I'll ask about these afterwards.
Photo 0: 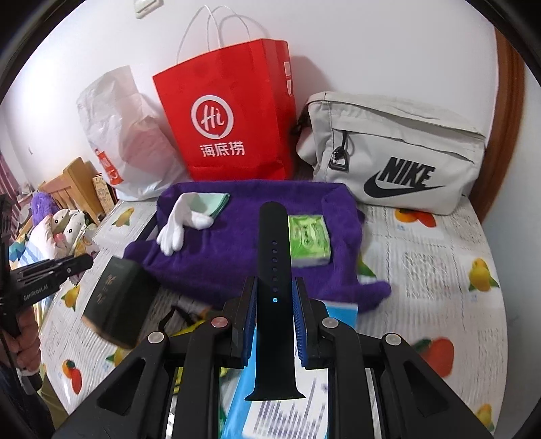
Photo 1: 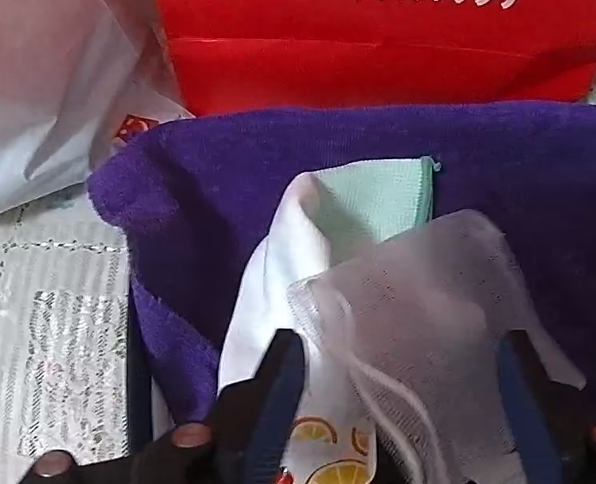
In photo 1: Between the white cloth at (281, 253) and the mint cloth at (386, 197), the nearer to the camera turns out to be the white cloth.
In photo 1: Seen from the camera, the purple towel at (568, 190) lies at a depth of 217 mm.
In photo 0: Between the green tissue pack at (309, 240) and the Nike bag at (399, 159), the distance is 183 mm.
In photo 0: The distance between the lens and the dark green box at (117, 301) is 198 mm.
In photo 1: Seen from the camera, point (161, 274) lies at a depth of 168 mm.
